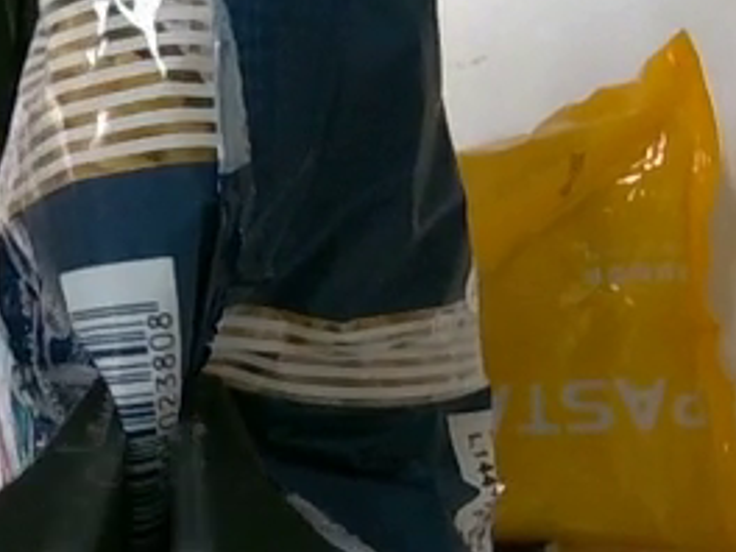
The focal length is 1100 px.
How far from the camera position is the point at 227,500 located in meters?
0.098

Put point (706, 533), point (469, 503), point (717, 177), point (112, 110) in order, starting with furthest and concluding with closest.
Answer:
point (717, 177) > point (706, 533) > point (469, 503) > point (112, 110)

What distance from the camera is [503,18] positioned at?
45.8cm

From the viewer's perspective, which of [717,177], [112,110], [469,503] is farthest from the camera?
[717,177]

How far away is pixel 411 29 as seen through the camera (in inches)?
5.71

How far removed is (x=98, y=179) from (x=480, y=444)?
0.073 meters

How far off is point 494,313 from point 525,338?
1.3 cm

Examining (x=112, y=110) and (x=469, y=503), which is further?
(x=469, y=503)

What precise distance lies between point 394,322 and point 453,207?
1.9 cm

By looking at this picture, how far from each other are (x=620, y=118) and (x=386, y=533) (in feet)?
0.771

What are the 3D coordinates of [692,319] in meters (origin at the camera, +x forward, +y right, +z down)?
(0.346, 0.096, 0.013)

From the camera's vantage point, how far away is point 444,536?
0.520 ft

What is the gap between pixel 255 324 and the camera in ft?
0.467

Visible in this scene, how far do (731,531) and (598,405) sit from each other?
51mm

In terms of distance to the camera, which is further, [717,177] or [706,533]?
[717,177]

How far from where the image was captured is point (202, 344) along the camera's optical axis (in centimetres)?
12.5

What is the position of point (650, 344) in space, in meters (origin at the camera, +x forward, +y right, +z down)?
(0.344, 0.083, 0.020)

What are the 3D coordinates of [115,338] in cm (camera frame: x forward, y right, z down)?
(12.2, -2.9, 0.7)

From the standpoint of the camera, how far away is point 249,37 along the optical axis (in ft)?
0.414

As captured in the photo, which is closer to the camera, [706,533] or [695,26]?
[706,533]

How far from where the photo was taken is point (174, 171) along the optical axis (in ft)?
0.401

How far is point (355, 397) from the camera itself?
150 millimetres

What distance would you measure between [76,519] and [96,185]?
44 mm
